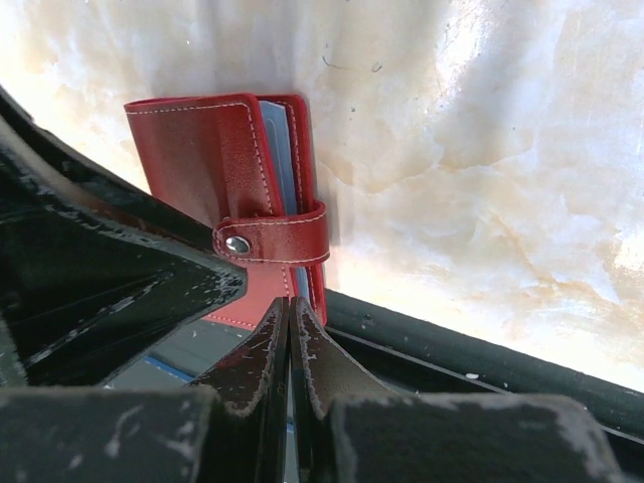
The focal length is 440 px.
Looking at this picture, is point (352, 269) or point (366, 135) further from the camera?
point (352, 269)

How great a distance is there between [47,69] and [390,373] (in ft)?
0.73

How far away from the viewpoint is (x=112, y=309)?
123mm

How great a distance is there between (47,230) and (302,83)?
9.6 cm

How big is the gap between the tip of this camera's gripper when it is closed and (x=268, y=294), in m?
0.04

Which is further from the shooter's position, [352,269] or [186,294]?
[352,269]

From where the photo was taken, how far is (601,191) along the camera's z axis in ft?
0.43

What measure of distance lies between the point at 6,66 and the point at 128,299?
18.1 cm

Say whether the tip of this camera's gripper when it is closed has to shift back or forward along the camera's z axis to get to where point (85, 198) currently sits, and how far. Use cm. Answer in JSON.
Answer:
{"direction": "back", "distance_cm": 4.2}

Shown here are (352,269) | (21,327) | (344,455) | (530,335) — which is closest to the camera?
(344,455)

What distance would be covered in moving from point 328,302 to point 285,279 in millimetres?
33

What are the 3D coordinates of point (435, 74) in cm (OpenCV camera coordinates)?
(3.4, -5.1, 13.5)

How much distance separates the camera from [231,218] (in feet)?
0.55

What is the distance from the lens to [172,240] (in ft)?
0.43

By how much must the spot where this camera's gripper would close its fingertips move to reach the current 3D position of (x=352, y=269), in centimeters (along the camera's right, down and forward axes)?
(2.3, -1.0, 3.3)

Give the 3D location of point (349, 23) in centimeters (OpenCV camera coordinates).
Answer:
(0.9, -6.9, 13.8)

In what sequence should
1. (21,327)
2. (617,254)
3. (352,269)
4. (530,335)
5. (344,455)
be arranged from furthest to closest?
(352,269), (530,335), (617,254), (21,327), (344,455)

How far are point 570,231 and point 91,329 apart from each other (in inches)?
5.79

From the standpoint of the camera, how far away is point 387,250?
0.17 meters

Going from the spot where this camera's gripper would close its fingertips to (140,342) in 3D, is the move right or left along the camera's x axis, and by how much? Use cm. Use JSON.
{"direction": "left", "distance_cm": 4.8}

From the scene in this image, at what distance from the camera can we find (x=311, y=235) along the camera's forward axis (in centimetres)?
16.3

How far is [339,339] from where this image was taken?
0.21 m

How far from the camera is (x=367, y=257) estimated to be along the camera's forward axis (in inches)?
6.92

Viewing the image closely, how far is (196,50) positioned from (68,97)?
3.47 inches

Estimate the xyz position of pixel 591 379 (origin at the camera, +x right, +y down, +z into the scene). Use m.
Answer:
(0.098, 0.050, 0.161)

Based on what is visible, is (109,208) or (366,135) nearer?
(109,208)

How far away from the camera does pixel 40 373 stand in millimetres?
108
